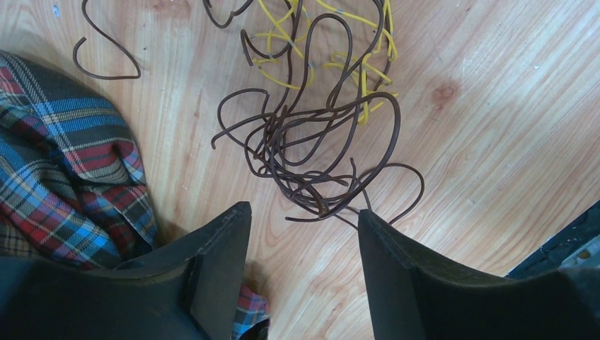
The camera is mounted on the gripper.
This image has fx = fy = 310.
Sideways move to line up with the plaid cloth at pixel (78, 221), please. 158 millimetres left
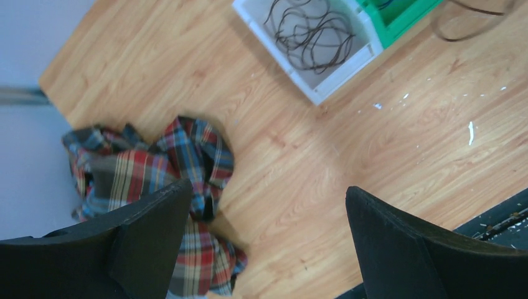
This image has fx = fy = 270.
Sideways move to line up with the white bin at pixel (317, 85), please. 67 millimetres right
